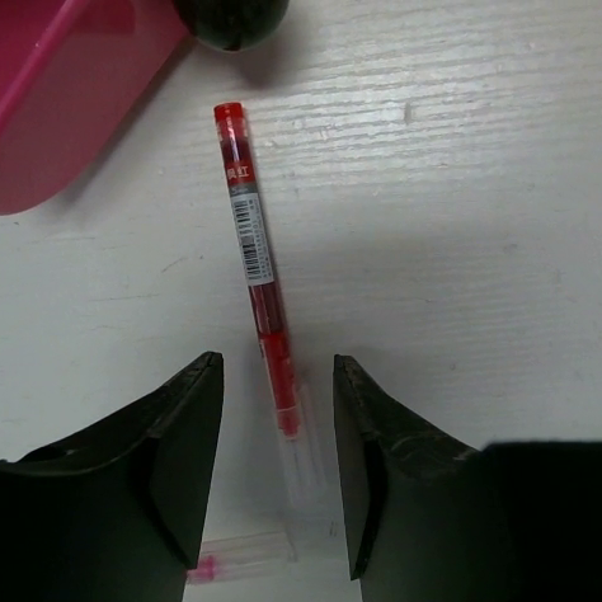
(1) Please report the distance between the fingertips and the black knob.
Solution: about 92 mm
